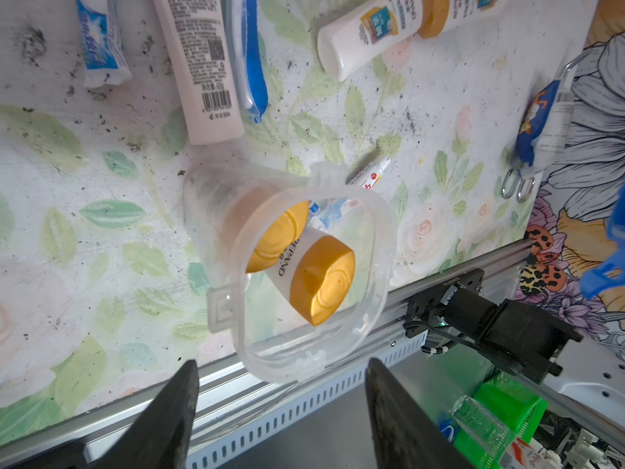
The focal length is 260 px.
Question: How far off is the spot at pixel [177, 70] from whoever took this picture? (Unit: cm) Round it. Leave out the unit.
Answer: 15

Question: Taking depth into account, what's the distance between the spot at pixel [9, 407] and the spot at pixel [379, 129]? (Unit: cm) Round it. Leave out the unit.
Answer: 38

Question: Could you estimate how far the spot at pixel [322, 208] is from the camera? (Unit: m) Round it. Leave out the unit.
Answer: 0.27

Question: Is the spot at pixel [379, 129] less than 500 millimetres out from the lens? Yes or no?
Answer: Yes

